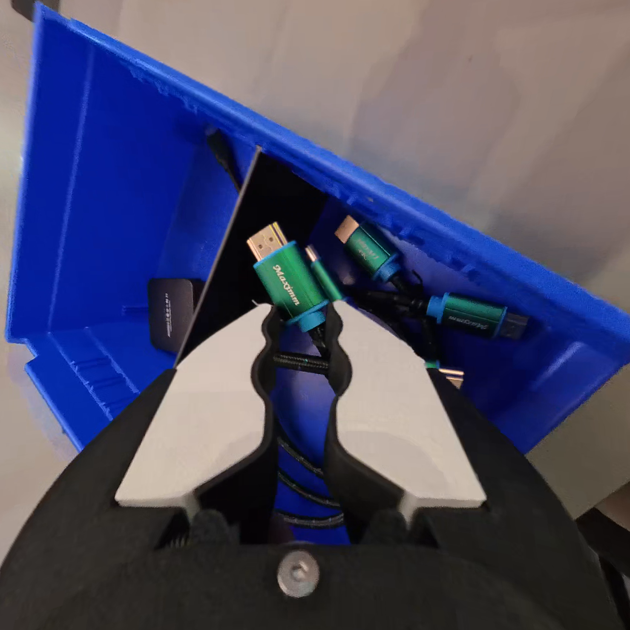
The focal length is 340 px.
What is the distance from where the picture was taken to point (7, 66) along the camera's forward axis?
42.0 centimetres

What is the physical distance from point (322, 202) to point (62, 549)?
19.4cm

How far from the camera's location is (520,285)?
8.7 cm

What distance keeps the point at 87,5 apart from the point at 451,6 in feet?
1.12

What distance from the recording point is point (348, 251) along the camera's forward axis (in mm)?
204

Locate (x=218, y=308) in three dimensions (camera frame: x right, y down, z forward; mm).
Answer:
(-53, -2, 181)

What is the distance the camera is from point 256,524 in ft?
0.67

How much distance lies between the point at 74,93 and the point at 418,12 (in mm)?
191

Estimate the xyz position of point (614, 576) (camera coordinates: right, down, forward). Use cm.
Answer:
(53.6, 47.8, 61.5)

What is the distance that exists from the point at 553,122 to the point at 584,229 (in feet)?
0.16

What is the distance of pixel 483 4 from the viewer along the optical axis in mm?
169

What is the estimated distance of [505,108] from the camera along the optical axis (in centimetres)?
16.7

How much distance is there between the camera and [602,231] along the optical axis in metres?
0.15

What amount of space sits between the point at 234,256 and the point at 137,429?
11.0 centimetres

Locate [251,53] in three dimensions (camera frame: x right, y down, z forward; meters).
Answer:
(-0.044, -0.171, 0.236)

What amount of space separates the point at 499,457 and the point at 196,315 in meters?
0.14

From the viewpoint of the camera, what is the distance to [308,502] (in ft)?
0.74

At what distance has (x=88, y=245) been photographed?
0.25m
